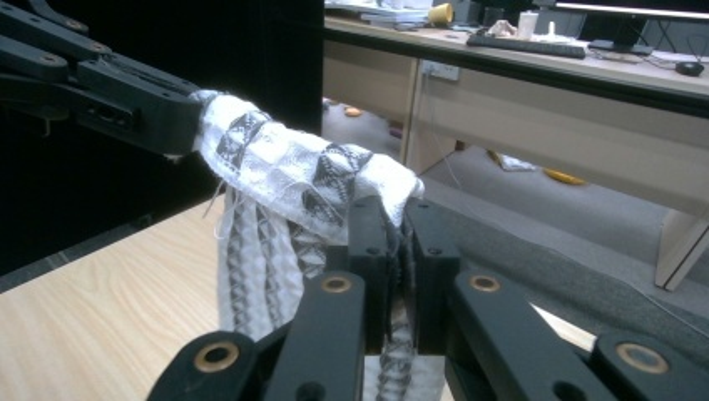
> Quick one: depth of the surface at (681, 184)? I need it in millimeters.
1210 millimeters.
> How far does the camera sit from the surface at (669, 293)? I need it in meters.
That's 1.342 meters.
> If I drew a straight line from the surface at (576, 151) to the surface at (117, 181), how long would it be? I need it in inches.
61.9 inches or so.
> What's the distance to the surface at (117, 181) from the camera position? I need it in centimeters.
Depth: 105.7 centimeters.
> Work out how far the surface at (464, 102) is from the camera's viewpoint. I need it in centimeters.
Approximately 157.6 centimeters.
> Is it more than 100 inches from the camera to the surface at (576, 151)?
no
